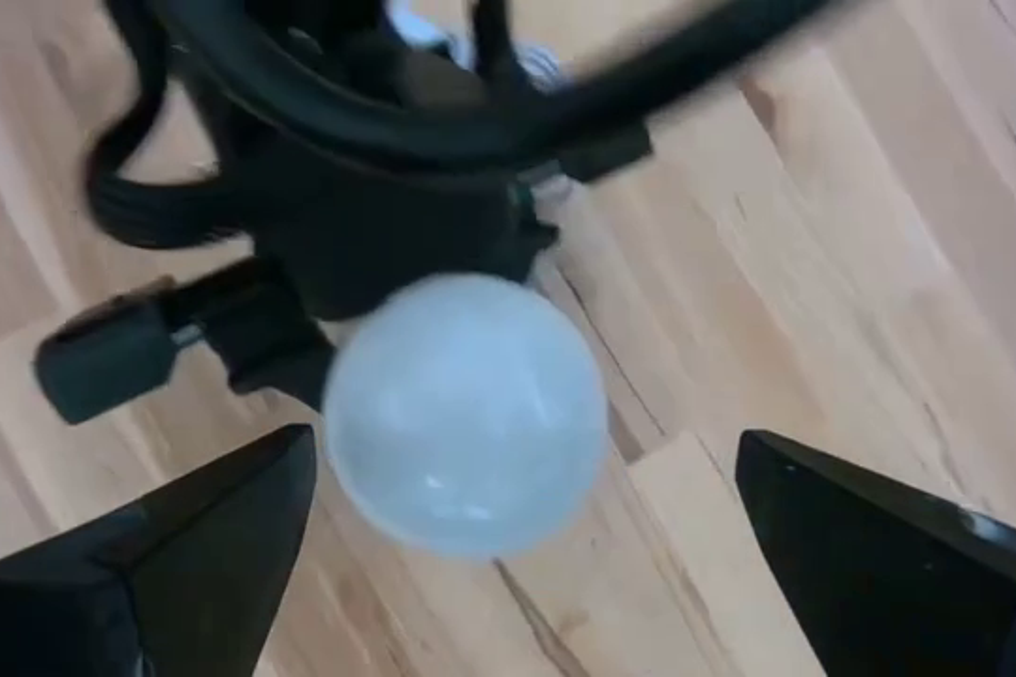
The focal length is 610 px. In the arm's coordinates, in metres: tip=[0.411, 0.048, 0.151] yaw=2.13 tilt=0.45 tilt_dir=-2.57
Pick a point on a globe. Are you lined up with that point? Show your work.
Globe: pixel (467, 414)
Going straight down, the gripper lands at: (531, 443)
Gap right in the image ≈ -0.012 m
Gap up in the image ≈ 0.005 m
Image right, in the arm's axes = (cos(yaw), sin(yaw)) = (cos(2.13), sin(2.13)) = (-0.531, 0.848)
Image up, in the arm's axes = (-sin(yaw), cos(yaw)) = (-0.848, -0.531)
Move = gap right × image right + gap up × image up = -0.012 × (-0.531, 0.848) + 0.005 × (-0.848, -0.531) = (0.002, -0.013) m
Goal = tip + move = (0.411, 0.048) + (0.002, -0.013) = (0.413, 0.035) m
Length of the move = √(0.002² + (-0.013)²) = 0.013 m
Lined up (within 0.02 m)? 0.013 < 0.02, so yes
